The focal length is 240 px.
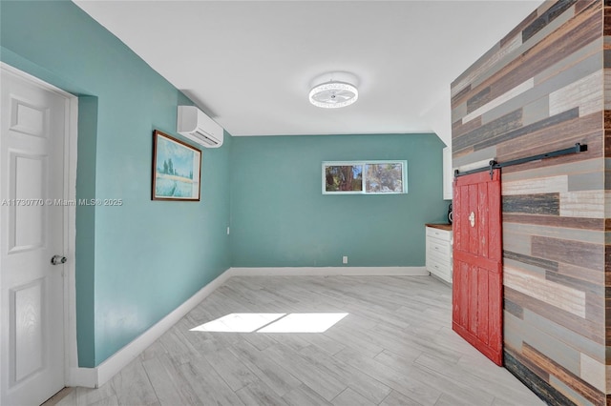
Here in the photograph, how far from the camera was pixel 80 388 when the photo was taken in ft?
5.65

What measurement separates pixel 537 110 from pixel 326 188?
10.4 ft

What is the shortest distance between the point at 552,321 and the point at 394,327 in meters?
1.34

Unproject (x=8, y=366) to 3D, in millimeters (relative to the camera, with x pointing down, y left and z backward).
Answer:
(955, 1735, -1420)

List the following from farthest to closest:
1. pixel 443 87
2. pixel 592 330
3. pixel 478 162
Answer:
pixel 443 87 → pixel 478 162 → pixel 592 330

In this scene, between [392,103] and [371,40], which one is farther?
[392,103]

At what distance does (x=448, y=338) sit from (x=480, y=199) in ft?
4.48

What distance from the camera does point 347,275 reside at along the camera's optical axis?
175 inches

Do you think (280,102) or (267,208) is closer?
(280,102)

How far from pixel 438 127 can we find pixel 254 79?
2.68 meters

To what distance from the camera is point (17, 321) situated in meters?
1.47

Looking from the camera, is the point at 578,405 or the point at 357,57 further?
the point at 357,57

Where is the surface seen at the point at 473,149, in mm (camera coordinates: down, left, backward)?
(-503, -1564, -2271)

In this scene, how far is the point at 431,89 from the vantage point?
8.91 feet

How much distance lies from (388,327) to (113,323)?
2492mm

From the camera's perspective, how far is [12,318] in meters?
1.45

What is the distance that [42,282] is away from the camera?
1.61m

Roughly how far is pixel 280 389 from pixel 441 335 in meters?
1.66

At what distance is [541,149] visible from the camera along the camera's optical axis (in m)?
1.60

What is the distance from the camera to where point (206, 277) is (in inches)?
139

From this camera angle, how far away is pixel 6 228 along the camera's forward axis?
4.65ft

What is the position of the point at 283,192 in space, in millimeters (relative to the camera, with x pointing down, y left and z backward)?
(-190, 424, -4602)

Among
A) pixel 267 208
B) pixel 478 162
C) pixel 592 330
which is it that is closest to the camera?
pixel 592 330
